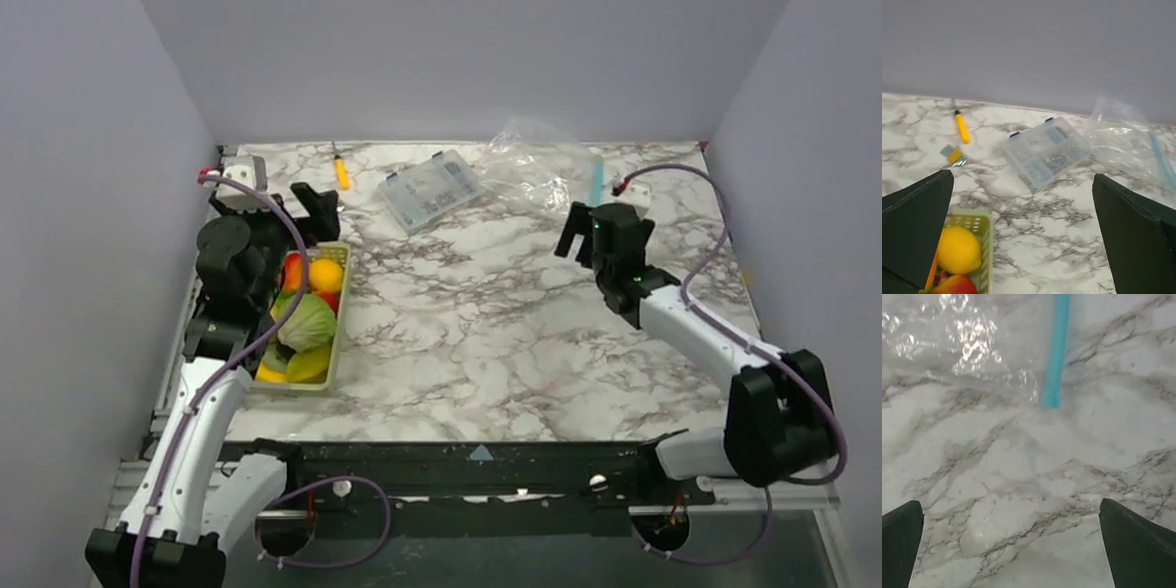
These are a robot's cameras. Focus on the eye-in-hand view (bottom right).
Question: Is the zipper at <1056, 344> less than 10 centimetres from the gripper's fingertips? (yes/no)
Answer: No

